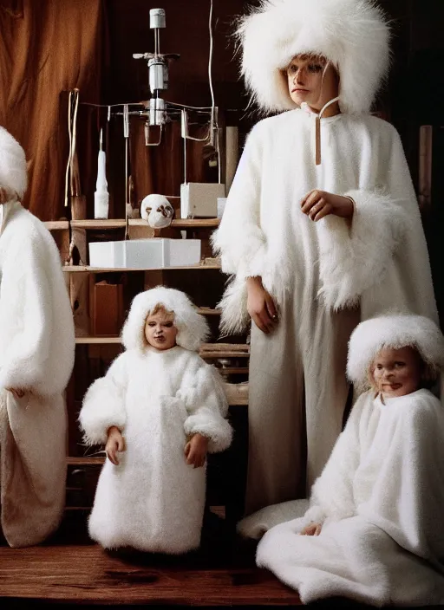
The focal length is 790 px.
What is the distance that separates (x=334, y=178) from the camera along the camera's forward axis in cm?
187

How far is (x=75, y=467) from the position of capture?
2.23m

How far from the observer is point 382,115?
6.90 ft

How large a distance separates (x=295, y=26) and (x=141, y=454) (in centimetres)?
106

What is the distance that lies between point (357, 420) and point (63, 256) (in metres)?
1.00

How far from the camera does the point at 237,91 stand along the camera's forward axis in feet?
6.96

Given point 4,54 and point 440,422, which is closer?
point 440,422

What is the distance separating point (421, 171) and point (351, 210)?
382mm

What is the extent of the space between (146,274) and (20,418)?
0.55 meters

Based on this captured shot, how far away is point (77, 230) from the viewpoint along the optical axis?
2258 millimetres

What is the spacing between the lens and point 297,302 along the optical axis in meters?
1.89

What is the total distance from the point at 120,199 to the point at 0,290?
16.7 inches

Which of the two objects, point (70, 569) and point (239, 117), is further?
point (239, 117)

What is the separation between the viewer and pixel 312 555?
165cm

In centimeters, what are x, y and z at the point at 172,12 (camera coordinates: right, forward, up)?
(-13, 207, 76)

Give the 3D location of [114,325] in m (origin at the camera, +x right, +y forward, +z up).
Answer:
(-0.31, 2.26, -0.06)

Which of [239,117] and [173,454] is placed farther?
[239,117]

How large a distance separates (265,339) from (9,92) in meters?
0.99

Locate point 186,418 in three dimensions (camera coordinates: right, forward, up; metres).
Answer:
(-0.08, 1.87, -0.27)

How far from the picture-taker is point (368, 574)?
1.58 m

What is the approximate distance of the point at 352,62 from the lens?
184 cm
